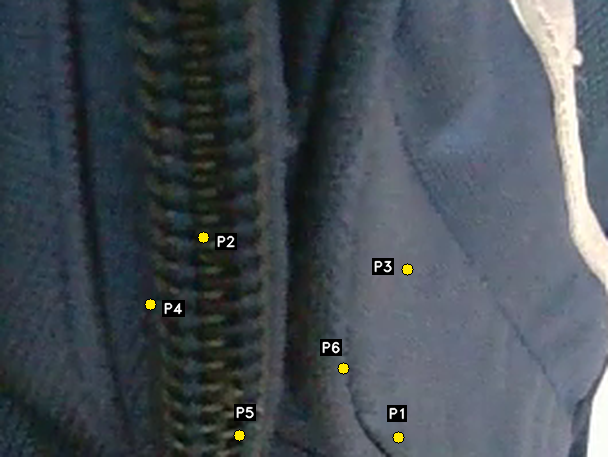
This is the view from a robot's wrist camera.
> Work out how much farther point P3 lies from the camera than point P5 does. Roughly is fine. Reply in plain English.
It's 35 mm farther away.
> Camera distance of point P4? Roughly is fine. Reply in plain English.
67 mm.
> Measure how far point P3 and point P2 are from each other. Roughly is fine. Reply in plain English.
Close to 44 mm.
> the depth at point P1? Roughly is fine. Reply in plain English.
Point P1 sits about 110 mm away.
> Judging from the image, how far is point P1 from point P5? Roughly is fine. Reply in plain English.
It comes to 45 mm.
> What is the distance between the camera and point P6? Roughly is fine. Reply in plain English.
Roughly 93 mm.
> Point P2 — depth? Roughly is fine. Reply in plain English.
Somewhere near 64 mm.
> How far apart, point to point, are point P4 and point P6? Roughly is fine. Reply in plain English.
The distance is about 32 mm.
